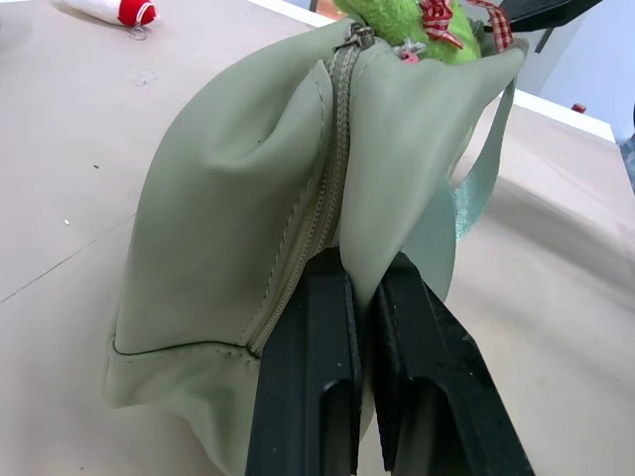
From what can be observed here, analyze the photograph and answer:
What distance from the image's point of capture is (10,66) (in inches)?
13.87

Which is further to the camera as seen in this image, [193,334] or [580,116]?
[580,116]

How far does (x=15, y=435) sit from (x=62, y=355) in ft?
0.118

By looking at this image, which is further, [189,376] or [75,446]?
[75,446]

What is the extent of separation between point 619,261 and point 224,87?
0.396 m

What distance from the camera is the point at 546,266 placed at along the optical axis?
1.046 ft

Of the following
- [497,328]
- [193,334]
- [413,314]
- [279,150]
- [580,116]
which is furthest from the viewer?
[580,116]

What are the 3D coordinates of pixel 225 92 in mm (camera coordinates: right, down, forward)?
(-23, -35, 96)

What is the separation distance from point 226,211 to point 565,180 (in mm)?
477

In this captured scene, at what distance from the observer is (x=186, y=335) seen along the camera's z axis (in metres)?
0.112

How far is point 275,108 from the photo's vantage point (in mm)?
97

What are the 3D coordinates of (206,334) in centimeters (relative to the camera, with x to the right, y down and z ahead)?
(-3.2, 2.8, 11.2)

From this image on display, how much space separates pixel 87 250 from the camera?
0.226m

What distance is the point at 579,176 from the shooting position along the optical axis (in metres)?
0.473

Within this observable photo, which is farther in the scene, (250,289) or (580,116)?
(580,116)

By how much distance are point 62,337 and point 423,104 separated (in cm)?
19.4

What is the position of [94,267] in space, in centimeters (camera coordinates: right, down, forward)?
(-12.8, 1.7, 21.9)

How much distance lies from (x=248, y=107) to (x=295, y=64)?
0.017m

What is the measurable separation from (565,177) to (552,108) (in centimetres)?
28.2

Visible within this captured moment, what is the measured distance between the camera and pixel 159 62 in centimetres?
43.0

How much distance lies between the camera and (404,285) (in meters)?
0.070

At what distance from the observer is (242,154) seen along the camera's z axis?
9.3 cm

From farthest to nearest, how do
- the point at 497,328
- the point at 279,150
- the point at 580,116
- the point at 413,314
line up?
1. the point at 580,116
2. the point at 497,328
3. the point at 279,150
4. the point at 413,314
